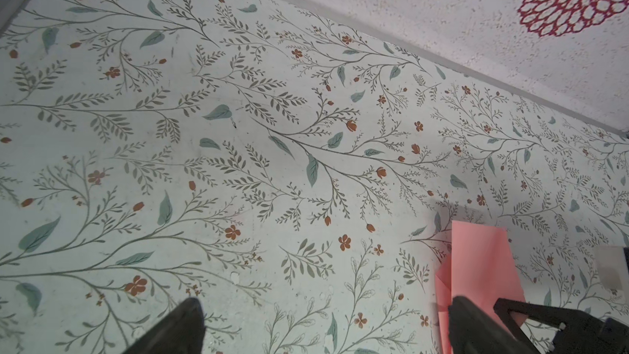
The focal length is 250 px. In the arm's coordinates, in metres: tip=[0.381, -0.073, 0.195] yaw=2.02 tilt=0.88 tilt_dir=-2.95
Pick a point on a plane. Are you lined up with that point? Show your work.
Plane: at (478, 263)
Going straight down, the gripper lands at: (272, 287)
Error right in the image ~ 0.240 m
Error up in the image ~ 0.020 m
Image right, in the arm's axes = (cos(yaw), sin(yaw)) = (cos(2.02), sin(2.02)) = (-0.434, 0.901)
Image up, in the arm's axes = (-sin(yaw), cos(yaw)) = (-0.901, -0.434)
Move = error right * image right + error up * image up = 0.240 * (-0.434, 0.901) + 0.020 * (-0.901, -0.434) = (-0.122, 0.208) m
New position = tip + move = (0.381, -0.073) + (-0.122, 0.208) = (0.259, 0.135) m
Length of the move = sqrt((-0.122)**2 + 0.208**2) = 0.241 m
Lined up (within 0.02 m)? 0.241 >= 0.02, so no
